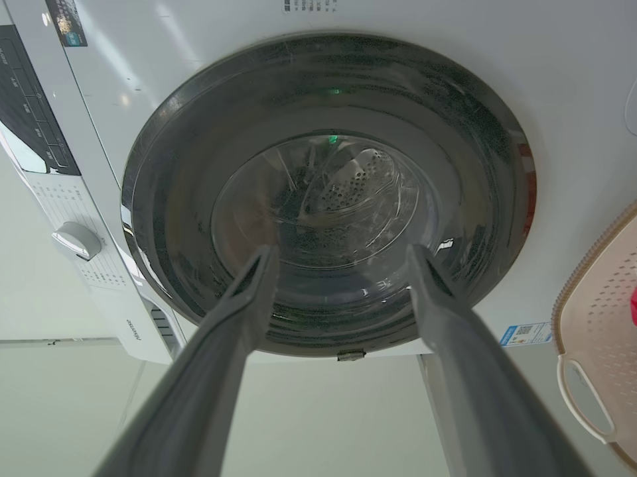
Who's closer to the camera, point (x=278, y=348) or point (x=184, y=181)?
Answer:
point (x=184, y=181)
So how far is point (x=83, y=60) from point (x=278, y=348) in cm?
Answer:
46.1 cm
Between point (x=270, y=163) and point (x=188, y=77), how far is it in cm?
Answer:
12.5 cm
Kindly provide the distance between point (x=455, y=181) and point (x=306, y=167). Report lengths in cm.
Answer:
18.5 cm
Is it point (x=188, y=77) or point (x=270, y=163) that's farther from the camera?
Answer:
point (x=270, y=163)
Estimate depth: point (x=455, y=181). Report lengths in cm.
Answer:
37.4 cm
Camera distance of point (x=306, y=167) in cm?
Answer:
42.5 cm
